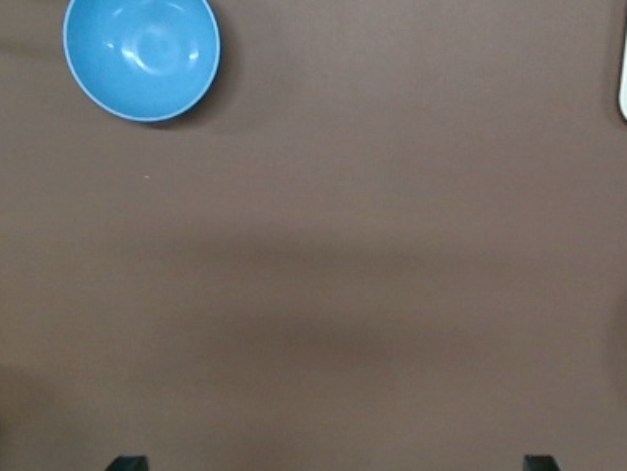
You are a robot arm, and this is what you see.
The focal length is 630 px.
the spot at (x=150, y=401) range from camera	69 centimeters
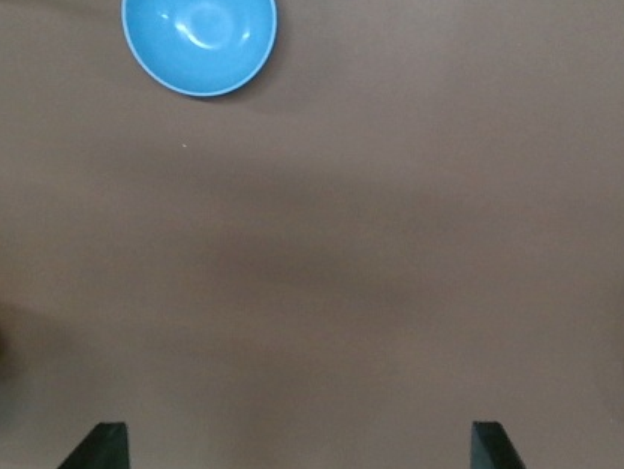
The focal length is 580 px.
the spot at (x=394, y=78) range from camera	56 centimeters
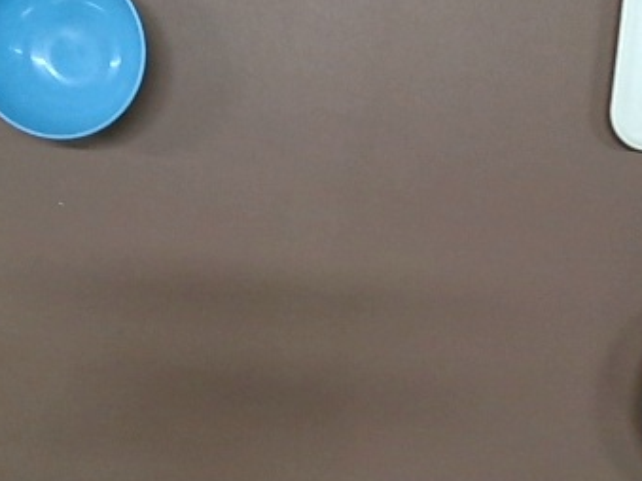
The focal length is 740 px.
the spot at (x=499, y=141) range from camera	62 centimeters
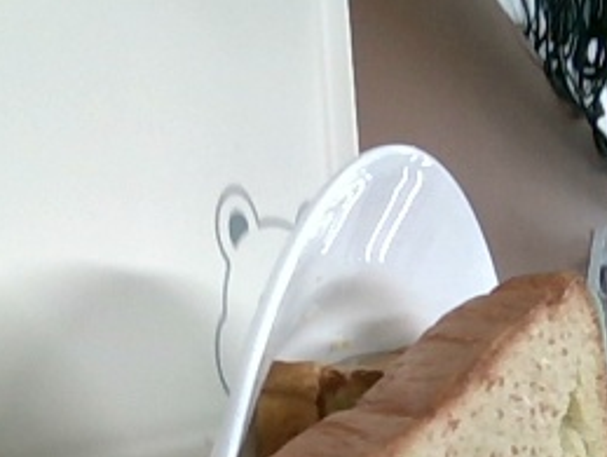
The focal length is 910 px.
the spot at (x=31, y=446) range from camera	26 centimeters
